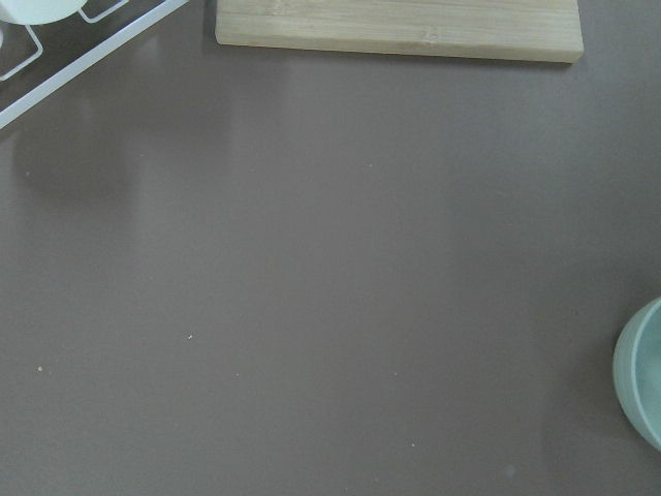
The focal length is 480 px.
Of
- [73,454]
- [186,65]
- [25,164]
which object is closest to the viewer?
[73,454]

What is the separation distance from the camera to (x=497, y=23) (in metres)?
0.421

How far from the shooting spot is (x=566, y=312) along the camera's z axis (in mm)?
387

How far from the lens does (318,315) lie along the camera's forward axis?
0.367m

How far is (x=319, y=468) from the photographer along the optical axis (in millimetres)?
344

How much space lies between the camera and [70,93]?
0.384 m

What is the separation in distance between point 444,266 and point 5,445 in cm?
34.3

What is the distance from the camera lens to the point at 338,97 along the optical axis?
0.406 meters

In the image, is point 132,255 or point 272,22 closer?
point 132,255

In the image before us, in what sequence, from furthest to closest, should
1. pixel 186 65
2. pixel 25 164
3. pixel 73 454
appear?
1. pixel 186 65
2. pixel 25 164
3. pixel 73 454

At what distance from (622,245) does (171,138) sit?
38.2 centimetres

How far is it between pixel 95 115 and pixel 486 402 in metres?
0.380

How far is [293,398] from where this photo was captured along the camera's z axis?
0.353 metres

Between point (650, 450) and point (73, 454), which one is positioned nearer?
point (73, 454)

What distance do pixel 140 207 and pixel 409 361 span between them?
238 mm

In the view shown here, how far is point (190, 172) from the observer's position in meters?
0.380

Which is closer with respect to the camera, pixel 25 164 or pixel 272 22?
pixel 25 164

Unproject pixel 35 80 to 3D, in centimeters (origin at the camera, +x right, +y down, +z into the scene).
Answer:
(-23.2, -13.4, 37.5)

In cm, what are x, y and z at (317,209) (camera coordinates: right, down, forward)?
(-1.1, -3.3, 38.4)

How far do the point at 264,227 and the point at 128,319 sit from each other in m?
0.121

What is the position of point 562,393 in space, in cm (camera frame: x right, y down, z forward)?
(18.0, 11.1, 37.3)

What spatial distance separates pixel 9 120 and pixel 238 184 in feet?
0.604

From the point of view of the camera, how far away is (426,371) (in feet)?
1.201
